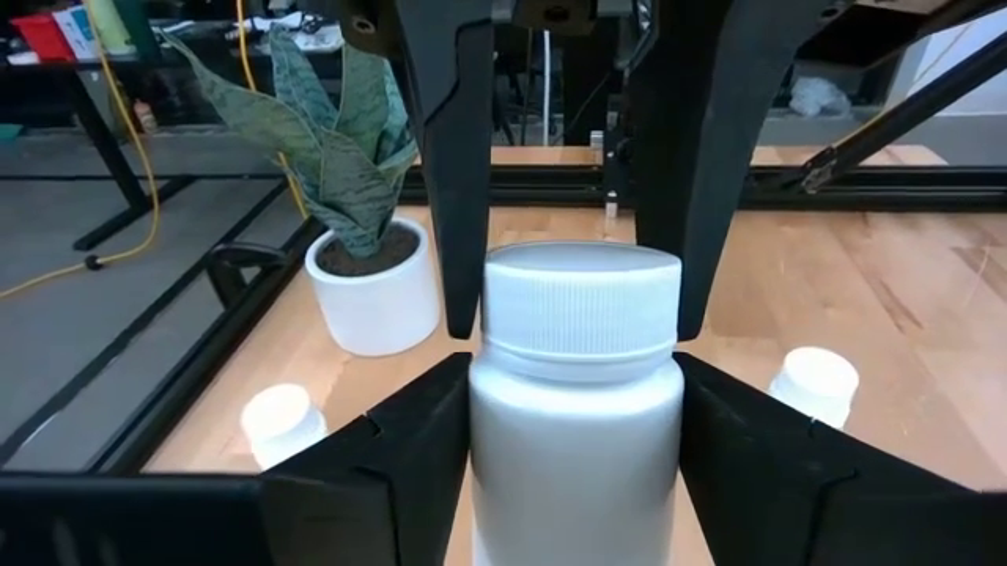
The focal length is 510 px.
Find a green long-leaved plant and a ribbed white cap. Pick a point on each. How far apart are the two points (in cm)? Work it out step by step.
Green long-leaved plant: pixel (361, 236), depth ≈ 36.3 cm
Ribbed white cap: pixel (579, 308), depth ≈ 8.0 cm
Gap across the image ≈ 12.3 cm
Depth gap = 36.3 - 8.0 = 28.3 cm
Straight-line distance = √(gap across the image² + depth gap²) = √(12.3² + 28.3²) = 30.9 cm
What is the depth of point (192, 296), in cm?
182.0
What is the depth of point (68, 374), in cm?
153.3
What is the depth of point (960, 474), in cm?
28.9
